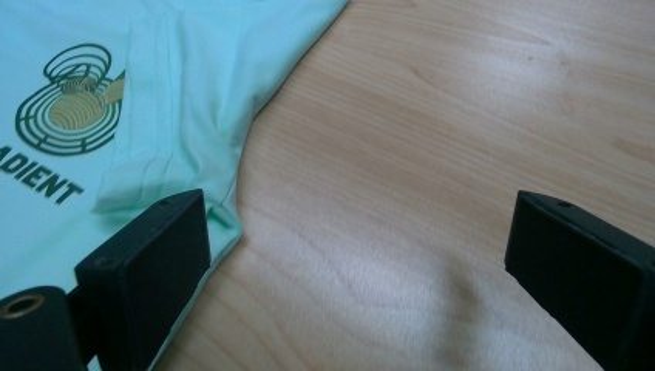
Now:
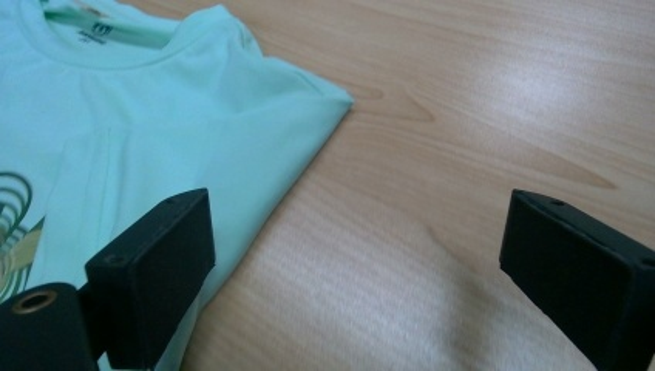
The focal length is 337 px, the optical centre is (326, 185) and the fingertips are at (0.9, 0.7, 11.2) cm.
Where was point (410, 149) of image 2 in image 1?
[398, 25]
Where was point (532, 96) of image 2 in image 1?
out of view
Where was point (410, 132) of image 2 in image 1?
[398, 14]
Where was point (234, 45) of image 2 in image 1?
out of view
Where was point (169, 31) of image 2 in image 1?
out of view
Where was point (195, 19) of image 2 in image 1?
out of view
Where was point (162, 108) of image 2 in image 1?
out of view
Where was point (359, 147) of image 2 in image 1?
[359, 25]
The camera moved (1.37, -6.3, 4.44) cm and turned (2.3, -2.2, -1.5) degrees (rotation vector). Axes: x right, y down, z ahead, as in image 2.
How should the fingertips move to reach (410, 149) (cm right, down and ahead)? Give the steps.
Same point in image 1: (398, 25)
Lens distortion: small
Corrected for the turn = (398, 25) rotated by (-2.3, 2.2, 1.5) degrees = (414, 42)
Parallax in y = 42 - 149 = -107 px
Pixels from centre = 42 - 185 = -143 px
Depth = (focal length · move down - pixels from centre · move ahead) / parallax = (337 · (-6.3) - (-143) · 4.44) / (-107) = (-2123.1 - (-634.92)) / (-107) = -1488.18 / (-107) = 13.9 cm
Right of the camera = (x - centre x) · depth / focal length = (410 - 326) · 13.9 / 337 = 3.5 cm
Down from the camera = (y - centre y) · depth / focal length = (149 - 185) · 13.9 / 337 = -1.5 cm
Offset = (right, down, depth) - fingertips = (3.5, -1.5, 13.9) - (0.9, 0.7, 11.2) = (2.6, -2.2, 2.7) cm
Would closing now pinch that exact spot? no
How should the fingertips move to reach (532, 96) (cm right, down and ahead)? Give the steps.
Same point in image 1: out of view, so can't triangulate
Depth by eye ≈ 15.1 cm
Right of the camera = (x - centre x) · depth / focal length = (532 - 326) · 15.1 / 337 = 9.2 cm
Down from the camera = (y - centre y) · depth / focal length = (96 - 185) · 15.1 / 337 = -4.0 cm
Offset = (right, down, depth) - fingertips = (9.2, -4.0, 15.1) - (0.9, 0.7, 11.2) = (8.3, -4.7, 3.9) cm
Would closing now pinch that exact spot? no
